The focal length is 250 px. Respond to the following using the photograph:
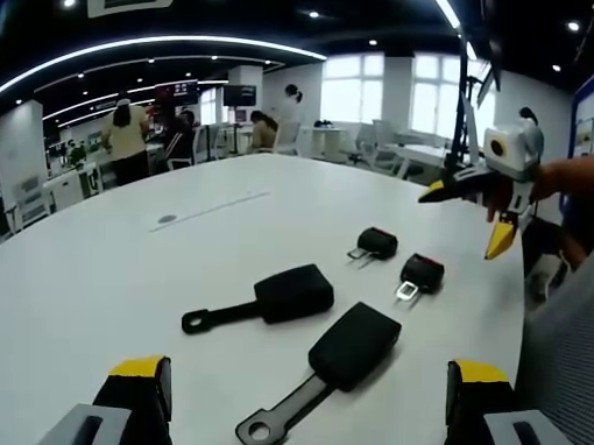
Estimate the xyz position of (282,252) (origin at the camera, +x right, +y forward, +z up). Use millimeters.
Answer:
(-21, 361, -44)

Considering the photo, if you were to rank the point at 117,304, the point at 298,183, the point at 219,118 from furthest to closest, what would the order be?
the point at 219,118, the point at 298,183, the point at 117,304

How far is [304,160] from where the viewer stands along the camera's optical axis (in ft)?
3.29

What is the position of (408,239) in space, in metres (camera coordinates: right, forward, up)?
(0.194, 0.399, -0.027)

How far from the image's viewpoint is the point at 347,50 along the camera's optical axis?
430.0 cm

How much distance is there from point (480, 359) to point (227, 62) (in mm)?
6715

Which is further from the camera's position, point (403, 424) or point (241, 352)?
point (241, 352)

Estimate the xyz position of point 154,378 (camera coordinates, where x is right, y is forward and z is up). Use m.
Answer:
(-0.055, 0.068, -0.057)

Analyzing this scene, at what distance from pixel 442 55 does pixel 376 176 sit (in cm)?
437.7

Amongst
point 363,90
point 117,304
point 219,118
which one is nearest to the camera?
point 117,304

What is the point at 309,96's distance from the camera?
5.35 m

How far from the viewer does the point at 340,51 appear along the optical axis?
173.79 inches

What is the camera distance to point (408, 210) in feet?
1.71

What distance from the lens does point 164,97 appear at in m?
2.76

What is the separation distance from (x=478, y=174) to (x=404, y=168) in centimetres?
208.6

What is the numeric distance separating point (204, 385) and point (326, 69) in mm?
5959

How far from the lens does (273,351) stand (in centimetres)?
20.5

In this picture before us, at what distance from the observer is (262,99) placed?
605.5cm

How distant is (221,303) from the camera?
0.26 metres

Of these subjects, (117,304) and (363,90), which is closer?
(117,304)

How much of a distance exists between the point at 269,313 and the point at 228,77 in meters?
7.00

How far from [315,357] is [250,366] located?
61mm

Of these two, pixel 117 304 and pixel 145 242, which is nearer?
pixel 117 304
